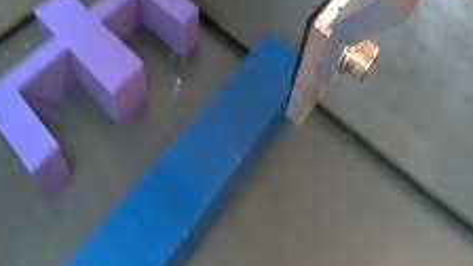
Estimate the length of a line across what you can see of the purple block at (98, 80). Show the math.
Real span ≈ 9.9 cm
Edges: (38, 23), (132, 111)
Apparent span = √((132 - 38)² + (111 - 23)²) = 129 px
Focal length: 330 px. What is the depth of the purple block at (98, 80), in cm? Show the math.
Depth = focal length · real span / apparent span = 330 · 9.9 / 129 = 25.3 cm
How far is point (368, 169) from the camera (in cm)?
23.9
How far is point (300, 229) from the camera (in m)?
0.216
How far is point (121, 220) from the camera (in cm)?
17.7
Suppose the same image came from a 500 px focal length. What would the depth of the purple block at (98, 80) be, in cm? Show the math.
Depth = focal length · real span / apparent span = 500 · 9.9 / 129 = 38.4 cm
